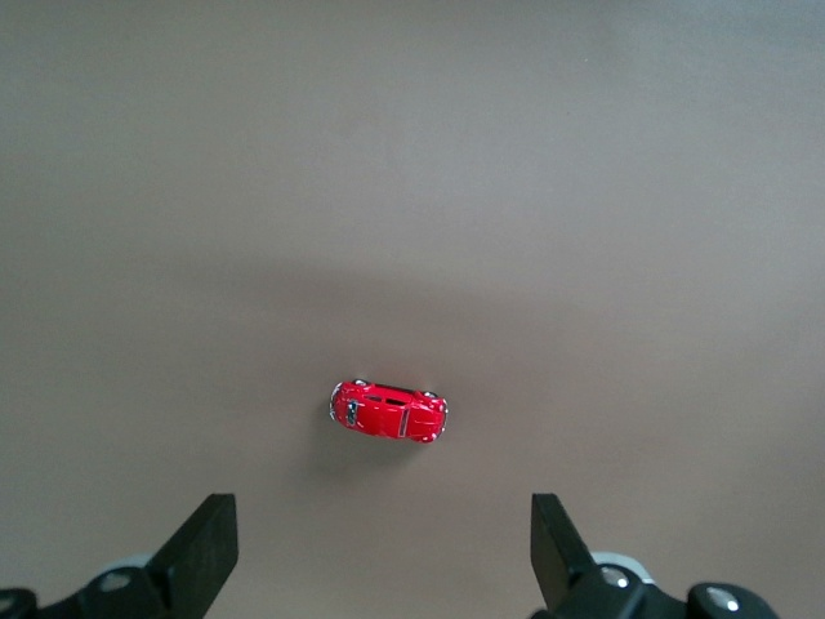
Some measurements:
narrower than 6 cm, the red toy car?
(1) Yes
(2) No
1

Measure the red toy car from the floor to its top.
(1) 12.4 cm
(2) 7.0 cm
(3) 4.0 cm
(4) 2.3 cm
3

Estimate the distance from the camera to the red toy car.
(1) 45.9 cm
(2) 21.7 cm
1

